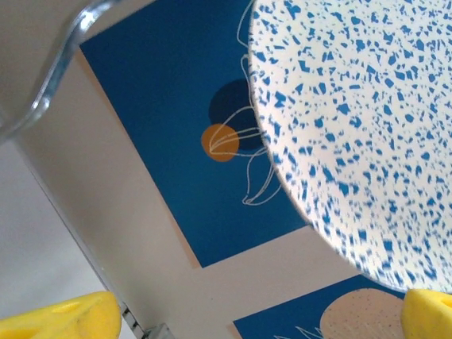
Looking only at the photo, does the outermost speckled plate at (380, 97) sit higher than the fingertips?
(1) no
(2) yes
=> 2
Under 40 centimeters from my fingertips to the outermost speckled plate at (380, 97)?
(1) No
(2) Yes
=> 2
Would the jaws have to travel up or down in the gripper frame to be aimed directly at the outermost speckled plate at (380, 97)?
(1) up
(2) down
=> 1
